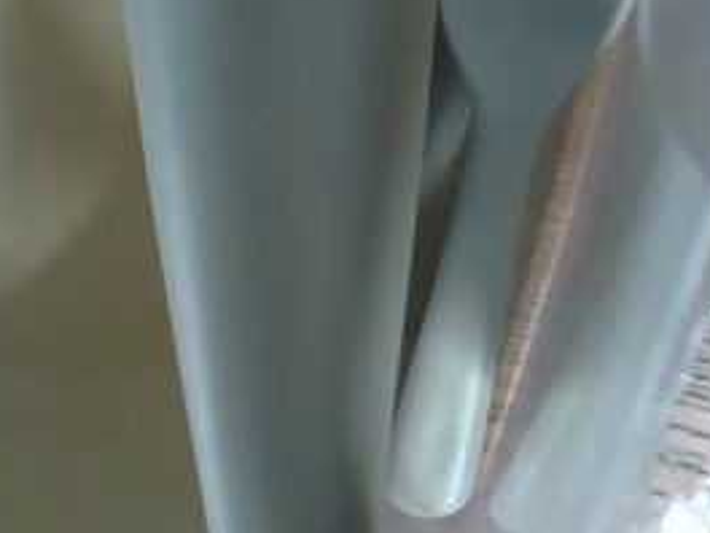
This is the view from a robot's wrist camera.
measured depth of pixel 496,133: 0.19 m
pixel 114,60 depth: 0.17 m
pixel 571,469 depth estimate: 0.22 m
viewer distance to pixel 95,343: 0.19 m
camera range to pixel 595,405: 0.21 m
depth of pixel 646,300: 0.20 m
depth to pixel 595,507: 0.23 m
